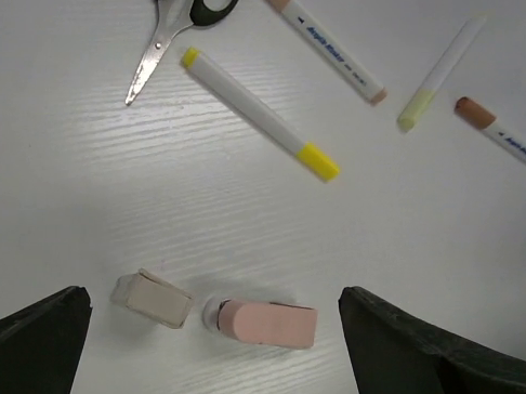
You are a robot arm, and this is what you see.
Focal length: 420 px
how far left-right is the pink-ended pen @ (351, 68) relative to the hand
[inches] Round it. 3 to the right
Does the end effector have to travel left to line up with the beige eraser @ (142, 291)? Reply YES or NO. YES
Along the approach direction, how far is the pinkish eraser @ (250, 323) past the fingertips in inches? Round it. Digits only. 1
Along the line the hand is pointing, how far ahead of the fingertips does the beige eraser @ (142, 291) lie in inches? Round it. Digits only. 1
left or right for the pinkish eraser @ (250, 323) right
